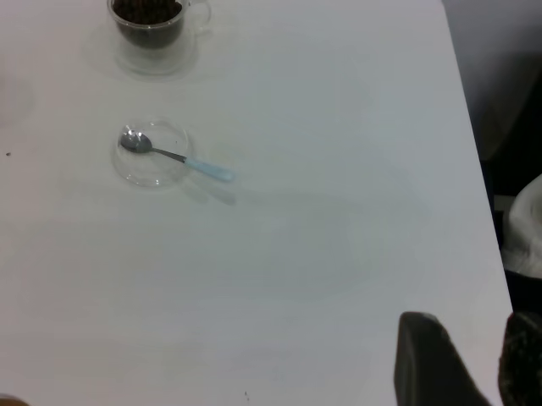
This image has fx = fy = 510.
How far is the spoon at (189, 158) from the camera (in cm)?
54.5
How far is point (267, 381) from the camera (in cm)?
44.7
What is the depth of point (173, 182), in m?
0.544
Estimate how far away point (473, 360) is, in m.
0.470
